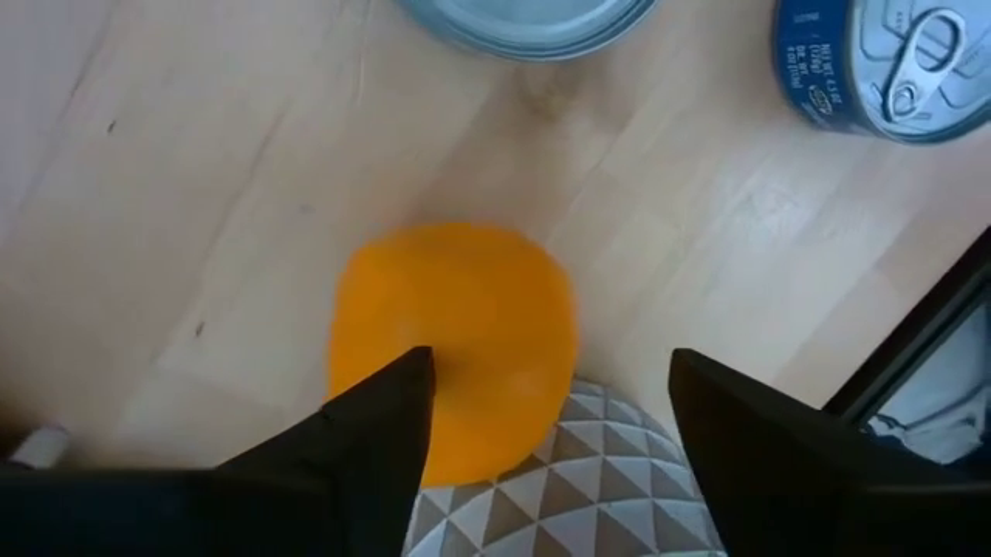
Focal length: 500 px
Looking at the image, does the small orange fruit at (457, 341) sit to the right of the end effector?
Nope

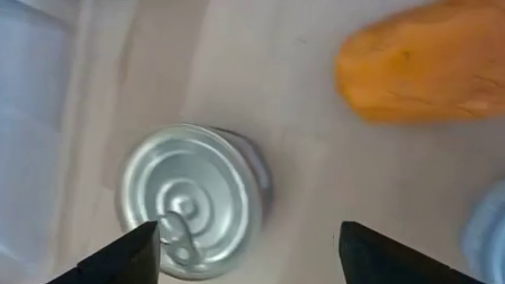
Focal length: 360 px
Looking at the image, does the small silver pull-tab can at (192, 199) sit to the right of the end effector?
Nope

